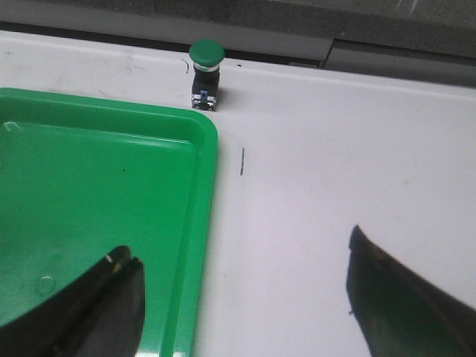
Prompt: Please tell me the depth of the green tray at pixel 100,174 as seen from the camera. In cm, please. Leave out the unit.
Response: 37.9

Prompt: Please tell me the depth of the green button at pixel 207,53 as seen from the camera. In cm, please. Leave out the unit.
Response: 39.1

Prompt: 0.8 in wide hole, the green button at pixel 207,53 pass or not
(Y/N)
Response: N.

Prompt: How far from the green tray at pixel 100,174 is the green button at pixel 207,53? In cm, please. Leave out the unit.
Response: 16.9

